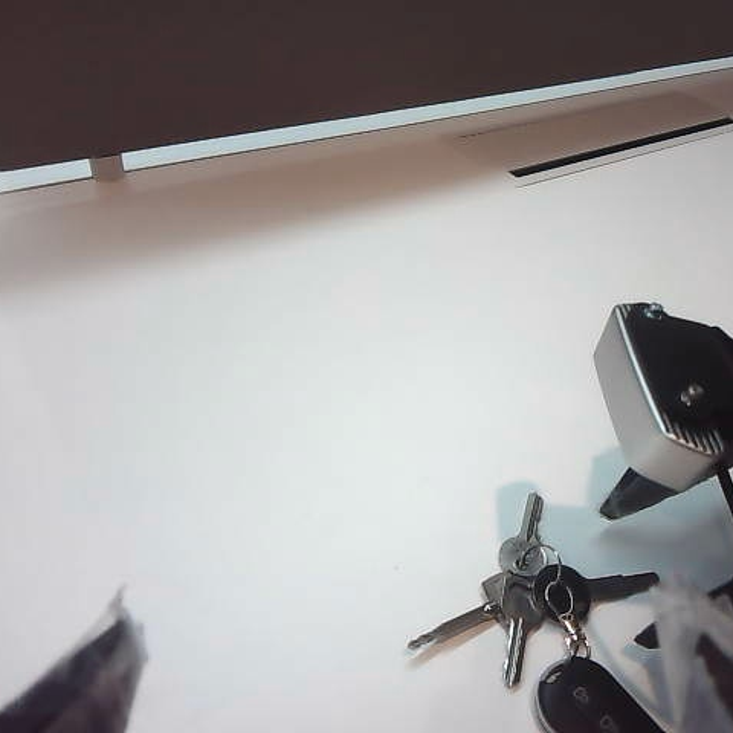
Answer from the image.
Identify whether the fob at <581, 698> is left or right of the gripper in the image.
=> My answer: right.
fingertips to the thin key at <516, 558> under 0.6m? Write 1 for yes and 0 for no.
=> 1
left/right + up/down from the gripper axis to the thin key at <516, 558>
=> Move the gripper 1.2in to the right and 6.4in down.
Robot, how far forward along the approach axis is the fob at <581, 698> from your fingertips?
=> 4.5in.
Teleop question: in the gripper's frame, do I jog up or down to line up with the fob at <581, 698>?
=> For pointing at the fob at <581, 698>, the required vertical shift in the gripper's own frame is down.
